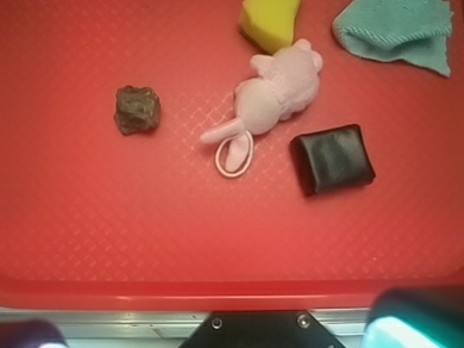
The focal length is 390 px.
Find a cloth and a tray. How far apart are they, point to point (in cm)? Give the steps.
Cloth: at (396, 24), depth ≈ 30.3 cm
Tray: at (66, 216), depth ≈ 29.9 cm
Gap in the image plane ≈ 30.0 cm
Depth gap = 30.3 − 29.9 = 0.4 cm
Straight-line distance = √(gap in the image plane² + depth gap²) = √(30.0² + 0.4²) = 30.0 cm
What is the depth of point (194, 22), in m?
0.310
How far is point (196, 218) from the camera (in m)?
0.300
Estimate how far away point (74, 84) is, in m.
0.306
